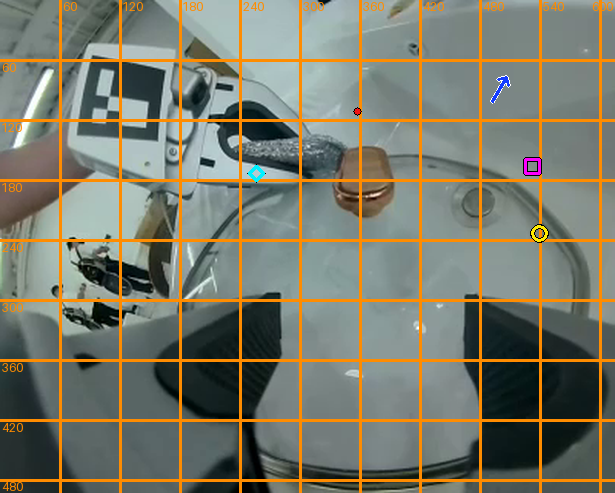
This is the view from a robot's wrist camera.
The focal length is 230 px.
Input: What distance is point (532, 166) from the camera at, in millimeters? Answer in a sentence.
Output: The depth at point (532, 166) is 151 millimeters.
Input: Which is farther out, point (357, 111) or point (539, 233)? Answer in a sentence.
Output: Of point (357, 111) and point (539, 233), the more distant from the viewpoint is point (357, 111).
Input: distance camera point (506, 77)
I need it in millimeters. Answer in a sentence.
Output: From the lens, point (506, 77) is about 111 millimeters away.
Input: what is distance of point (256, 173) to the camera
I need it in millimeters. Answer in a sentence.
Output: Point (256, 173) sits 200 millimeters from the camera.
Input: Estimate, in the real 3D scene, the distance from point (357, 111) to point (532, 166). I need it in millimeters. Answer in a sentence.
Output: The estimated distance from point (532, 166) to point (357, 111) is 238 millimeters.
